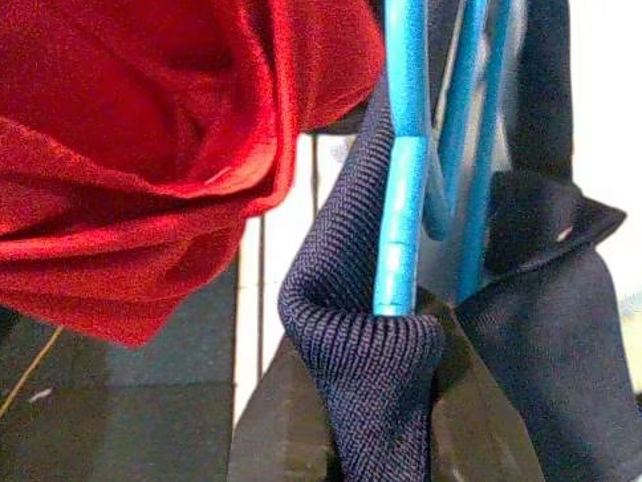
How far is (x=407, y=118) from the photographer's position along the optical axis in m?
0.082

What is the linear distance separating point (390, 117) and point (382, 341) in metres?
0.038

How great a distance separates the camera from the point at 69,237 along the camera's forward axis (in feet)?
1.110

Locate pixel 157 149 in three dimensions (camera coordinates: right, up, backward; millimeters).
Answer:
(-120, 67, -391)

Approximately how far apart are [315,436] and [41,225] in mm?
323

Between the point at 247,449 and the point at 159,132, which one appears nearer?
the point at 247,449

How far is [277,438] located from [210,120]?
36.3 centimetres

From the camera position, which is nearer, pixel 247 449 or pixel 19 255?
pixel 247 449

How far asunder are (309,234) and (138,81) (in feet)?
1.120

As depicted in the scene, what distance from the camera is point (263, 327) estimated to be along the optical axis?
98.4 centimetres

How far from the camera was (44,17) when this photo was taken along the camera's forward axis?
1.083ft

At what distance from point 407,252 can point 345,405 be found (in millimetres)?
22

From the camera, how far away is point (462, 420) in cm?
6.7

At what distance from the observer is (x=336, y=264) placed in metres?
0.073

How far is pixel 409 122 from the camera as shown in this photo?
0.270 ft

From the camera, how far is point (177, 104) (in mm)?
395

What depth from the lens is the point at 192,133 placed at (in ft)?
1.322

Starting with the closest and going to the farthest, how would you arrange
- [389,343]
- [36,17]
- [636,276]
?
[389,343]
[36,17]
[636,276]

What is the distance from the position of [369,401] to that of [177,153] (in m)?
0.363

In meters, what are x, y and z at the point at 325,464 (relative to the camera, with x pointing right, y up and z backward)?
(0.000, -0.026, -0.063)

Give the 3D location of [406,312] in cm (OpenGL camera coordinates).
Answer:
(1.1, -0.9, -6.9)

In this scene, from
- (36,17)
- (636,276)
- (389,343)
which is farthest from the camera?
(636,276)
